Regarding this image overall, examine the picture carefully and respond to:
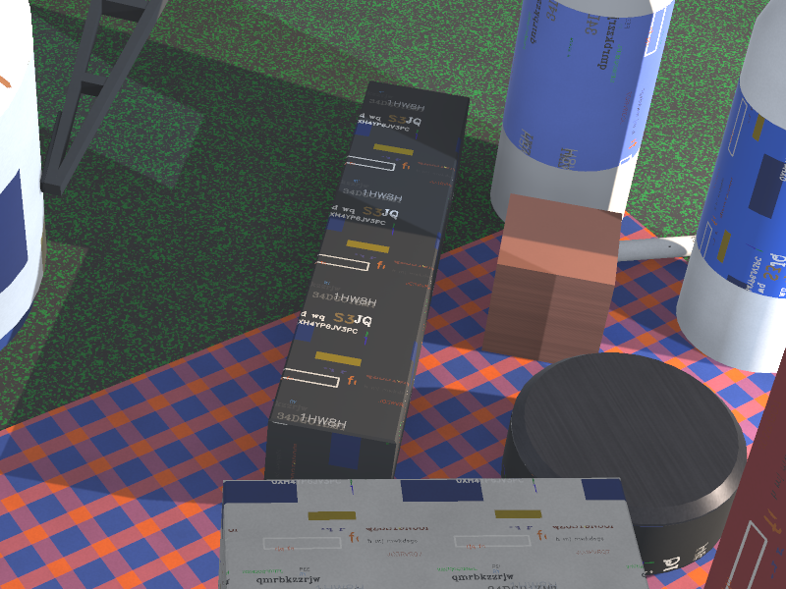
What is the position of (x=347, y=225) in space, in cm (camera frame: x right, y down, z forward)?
(-1.8, -2.7, 67.6)

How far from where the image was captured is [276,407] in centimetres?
59.6

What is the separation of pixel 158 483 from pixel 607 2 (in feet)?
0.820

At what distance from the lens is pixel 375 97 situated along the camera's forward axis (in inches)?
29.30

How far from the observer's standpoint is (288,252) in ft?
2.366

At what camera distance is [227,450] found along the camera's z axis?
24.85 inches

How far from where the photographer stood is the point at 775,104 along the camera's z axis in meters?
0.617

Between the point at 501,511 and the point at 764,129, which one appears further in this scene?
the point at 764,129

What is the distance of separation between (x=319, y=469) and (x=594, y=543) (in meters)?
0.119

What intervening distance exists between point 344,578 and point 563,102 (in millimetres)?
263

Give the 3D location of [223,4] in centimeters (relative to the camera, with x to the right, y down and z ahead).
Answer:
(-8.5, -14.6, 86.2)

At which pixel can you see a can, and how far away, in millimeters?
[637, 444], 605 millimeters

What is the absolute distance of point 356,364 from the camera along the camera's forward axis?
2.023 feet

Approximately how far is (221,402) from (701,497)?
18.3cm

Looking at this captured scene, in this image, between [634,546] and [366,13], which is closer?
[634,546]

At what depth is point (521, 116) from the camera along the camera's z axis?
2.341ft

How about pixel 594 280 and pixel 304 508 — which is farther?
pixel 594 280

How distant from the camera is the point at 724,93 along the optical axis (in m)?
0.845
